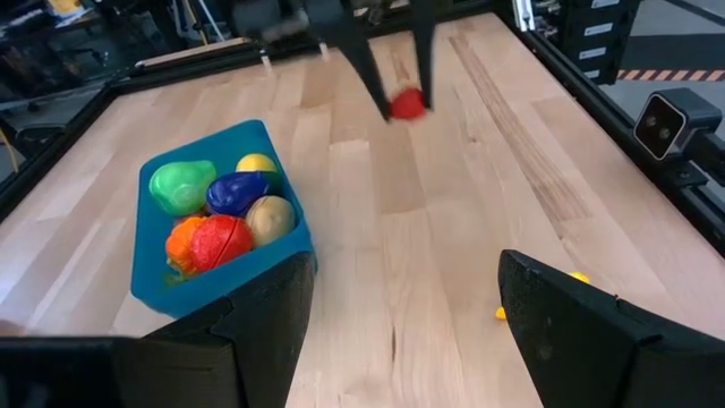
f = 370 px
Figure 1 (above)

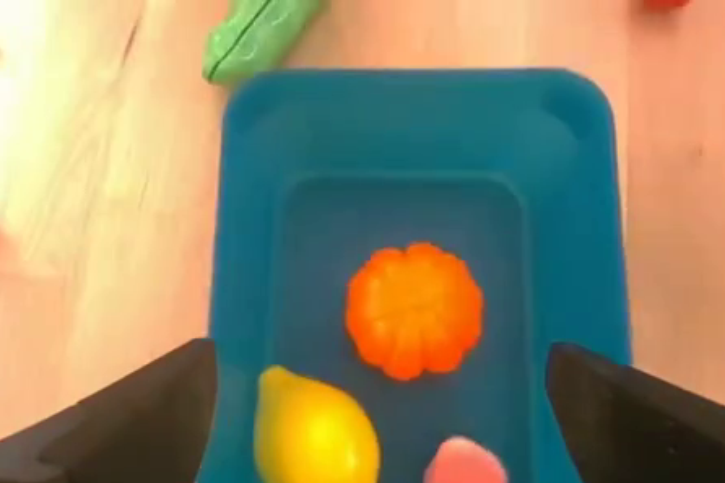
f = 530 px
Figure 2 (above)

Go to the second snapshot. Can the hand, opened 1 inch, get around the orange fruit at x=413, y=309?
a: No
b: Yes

a

